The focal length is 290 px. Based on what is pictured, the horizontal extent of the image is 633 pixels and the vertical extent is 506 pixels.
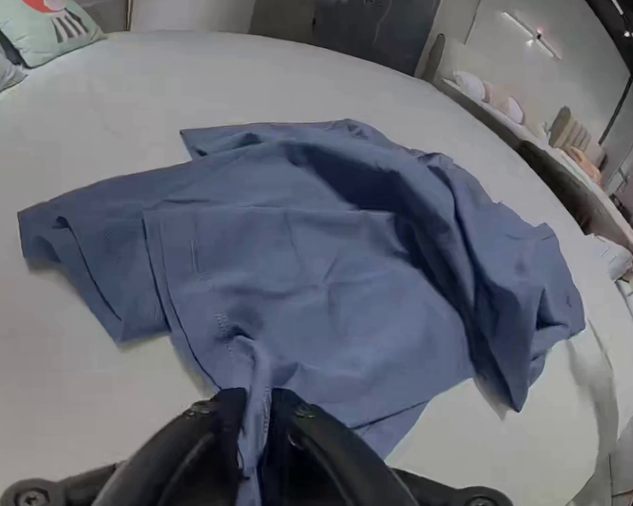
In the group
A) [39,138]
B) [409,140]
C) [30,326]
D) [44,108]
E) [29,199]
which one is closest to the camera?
[30,326]

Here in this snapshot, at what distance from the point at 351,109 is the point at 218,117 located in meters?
0.245

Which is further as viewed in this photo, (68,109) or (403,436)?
(68,109)

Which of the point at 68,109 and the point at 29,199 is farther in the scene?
the point at 68,109

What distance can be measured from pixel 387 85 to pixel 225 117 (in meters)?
0.657

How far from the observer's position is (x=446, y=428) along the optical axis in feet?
0.498

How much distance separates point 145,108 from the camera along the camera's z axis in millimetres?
291

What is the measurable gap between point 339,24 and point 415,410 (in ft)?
9.972

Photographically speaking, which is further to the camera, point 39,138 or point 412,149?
point 412,149

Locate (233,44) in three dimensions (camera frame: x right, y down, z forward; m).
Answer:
(-0.224, -0.651, 0.720)

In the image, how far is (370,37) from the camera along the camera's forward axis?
231.2 cm

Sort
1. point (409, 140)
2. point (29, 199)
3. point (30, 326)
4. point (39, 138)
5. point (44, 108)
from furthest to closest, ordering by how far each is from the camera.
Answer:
point (409, 140) > point (44, 108) > point (39, 138) > point (29, 199) > point (30, 326)

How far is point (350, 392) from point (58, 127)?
399 mm

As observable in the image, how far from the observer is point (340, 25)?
219.3cm

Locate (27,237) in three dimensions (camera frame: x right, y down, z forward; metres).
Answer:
(-0.185, -0.014, 0.122)

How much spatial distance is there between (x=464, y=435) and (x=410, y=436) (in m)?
0.045

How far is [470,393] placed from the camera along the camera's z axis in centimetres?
17.2

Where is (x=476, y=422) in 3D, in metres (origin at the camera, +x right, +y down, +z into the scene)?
(0.116, 0.112, 0.159)

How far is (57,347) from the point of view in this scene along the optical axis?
0.102 m

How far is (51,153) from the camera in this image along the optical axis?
0.193 metres

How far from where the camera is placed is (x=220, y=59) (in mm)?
536

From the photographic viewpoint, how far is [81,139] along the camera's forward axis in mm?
219

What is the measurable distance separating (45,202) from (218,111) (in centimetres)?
23.4
